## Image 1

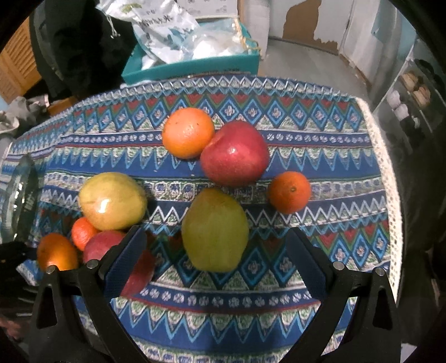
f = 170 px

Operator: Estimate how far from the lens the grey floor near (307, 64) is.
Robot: 863 mm.
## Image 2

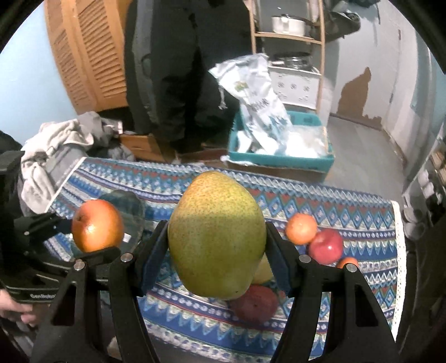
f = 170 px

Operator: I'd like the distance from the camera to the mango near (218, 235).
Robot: 80 mm.
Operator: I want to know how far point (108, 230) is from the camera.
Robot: 138 mm.
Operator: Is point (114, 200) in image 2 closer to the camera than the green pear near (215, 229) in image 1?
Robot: No.
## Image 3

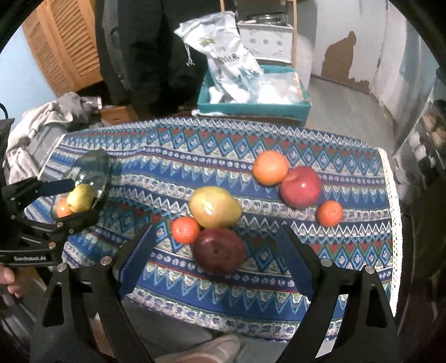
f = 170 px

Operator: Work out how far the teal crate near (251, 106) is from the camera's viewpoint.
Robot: 459 mm.
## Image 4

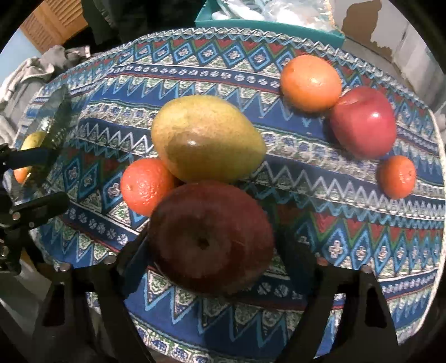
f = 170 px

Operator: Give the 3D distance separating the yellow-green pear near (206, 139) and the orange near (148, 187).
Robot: 50 mm.
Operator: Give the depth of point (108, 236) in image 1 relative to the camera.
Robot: 132 mm.
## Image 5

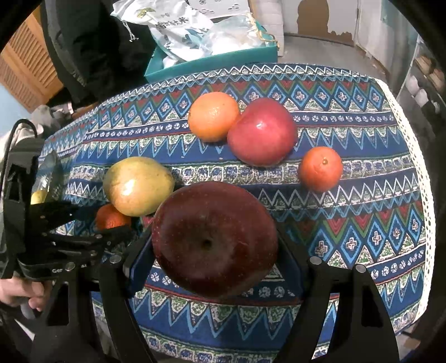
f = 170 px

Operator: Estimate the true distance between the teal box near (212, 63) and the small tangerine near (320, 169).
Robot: 356 mm.
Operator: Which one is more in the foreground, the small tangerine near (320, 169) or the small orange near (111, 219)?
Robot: The small tangerine.
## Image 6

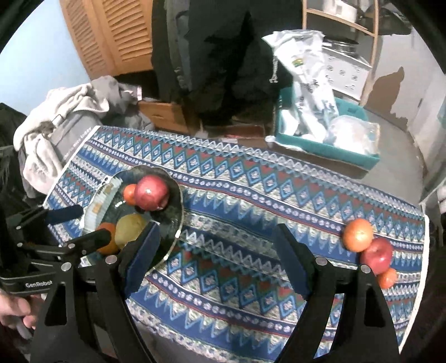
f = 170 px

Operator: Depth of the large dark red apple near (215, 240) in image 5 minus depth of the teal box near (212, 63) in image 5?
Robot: -269 mm.
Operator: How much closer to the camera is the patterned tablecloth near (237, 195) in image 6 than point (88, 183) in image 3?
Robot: 69 mm.
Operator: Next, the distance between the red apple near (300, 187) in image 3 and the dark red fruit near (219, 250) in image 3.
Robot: 151 mm.
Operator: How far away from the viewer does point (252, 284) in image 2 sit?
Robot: 235 mm.
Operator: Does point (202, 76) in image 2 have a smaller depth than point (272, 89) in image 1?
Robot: No.
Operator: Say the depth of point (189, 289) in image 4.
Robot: 79 mm.
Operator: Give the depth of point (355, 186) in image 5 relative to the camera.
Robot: 148 mm.
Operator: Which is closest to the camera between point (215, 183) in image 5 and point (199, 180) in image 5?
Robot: Point (215, 183) in image 5.
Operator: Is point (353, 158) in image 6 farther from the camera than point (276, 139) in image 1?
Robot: Yes.
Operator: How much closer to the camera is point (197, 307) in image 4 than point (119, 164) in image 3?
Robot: 283 mm.
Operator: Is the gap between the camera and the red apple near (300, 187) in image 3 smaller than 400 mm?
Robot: Yes.
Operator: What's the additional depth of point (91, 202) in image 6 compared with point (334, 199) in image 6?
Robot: 75 mm.
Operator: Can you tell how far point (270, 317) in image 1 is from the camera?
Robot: 133 mm.
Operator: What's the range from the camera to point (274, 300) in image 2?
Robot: 203 mm.
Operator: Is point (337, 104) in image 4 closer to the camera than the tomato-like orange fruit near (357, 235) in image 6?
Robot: Yes.
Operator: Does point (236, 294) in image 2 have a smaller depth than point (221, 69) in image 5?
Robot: Yes.
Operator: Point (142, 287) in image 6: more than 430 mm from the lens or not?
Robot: No.
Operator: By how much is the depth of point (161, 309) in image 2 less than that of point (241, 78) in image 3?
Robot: 237 mm.
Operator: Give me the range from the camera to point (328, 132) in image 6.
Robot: 423 mm.
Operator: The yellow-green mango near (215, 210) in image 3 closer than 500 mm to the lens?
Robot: Yes.
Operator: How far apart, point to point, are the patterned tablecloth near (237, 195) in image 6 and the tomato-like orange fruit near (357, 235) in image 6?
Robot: 238 mm.
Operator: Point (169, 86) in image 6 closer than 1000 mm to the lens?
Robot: Yes.
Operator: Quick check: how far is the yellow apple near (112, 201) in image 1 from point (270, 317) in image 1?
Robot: 203 mm.
